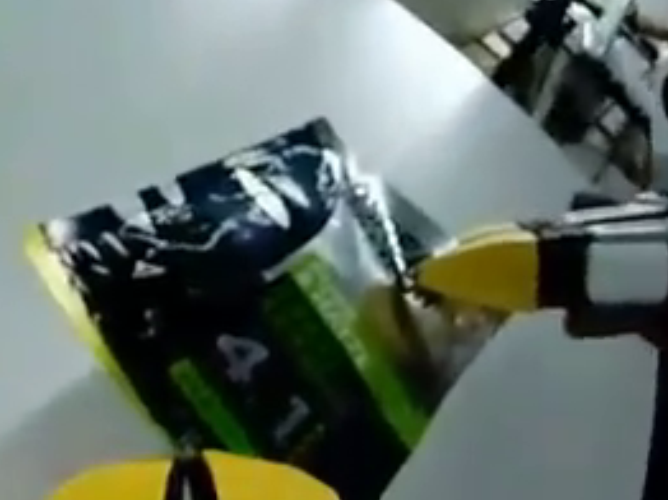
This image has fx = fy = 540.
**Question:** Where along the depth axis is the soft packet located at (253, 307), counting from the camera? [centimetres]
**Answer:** 15.8 cm

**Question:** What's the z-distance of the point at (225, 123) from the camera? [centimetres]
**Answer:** 31.4 cm

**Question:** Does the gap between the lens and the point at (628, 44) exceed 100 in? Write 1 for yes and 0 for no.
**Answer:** 0

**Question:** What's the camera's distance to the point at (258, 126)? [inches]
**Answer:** 13.0 in

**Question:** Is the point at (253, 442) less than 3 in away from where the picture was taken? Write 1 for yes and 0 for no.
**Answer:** 0

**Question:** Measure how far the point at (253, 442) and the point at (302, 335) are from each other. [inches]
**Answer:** 1.5 in

